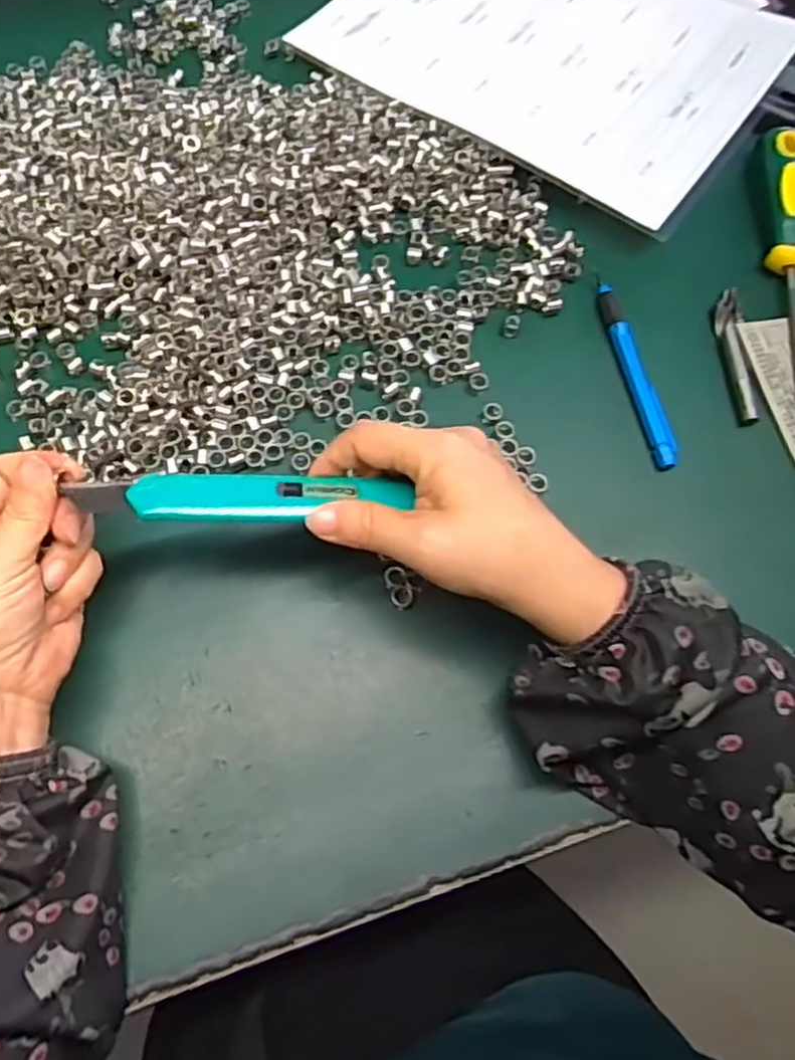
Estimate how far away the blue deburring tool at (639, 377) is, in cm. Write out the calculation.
Edges: (601, 282), (671, 470)
True size across the line of sight ≈ 11.1 cm
Size in pixels = √((671 - 601)² + (470 - 282)²) = 201 px
Focal length ≈ 740 px
Depth = focal length × true size / size in pixels = 740 × 11.1 / 201 = 40.9 cm
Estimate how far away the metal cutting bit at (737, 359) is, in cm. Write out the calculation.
Edges: (722, 293), (746, 426)
True size across the line of sight ≈ 7.7 cm
Size in pixels = √((746 - 722)² + (426 - 293)²) = 135 px
Depth = focal length × true size / size in pixels = 740 × 7.7 / 135 = 42.2 cm
